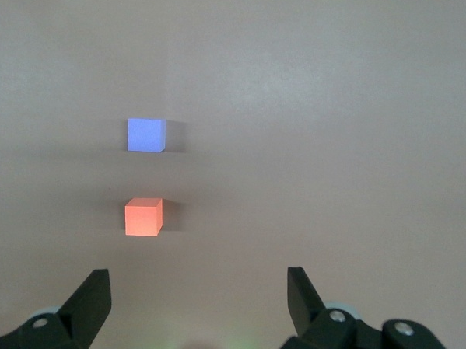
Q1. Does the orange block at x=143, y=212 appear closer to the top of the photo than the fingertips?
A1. Yes.

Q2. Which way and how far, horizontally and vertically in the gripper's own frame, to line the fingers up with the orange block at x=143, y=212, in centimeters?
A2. Aligning the claw with the orange block at x=143, y=212 in the gripper frame takes 13.1cm to the left and 8.3cm down.

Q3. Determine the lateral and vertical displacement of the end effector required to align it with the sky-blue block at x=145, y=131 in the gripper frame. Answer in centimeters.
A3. It's 12.2cm to the left and 7.3cm up in the gripper's frame.

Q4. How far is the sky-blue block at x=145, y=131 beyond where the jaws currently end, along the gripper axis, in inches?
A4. About 15.9in along the axis.

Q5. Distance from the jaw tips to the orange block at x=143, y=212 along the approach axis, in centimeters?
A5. Something like 41.1cm.

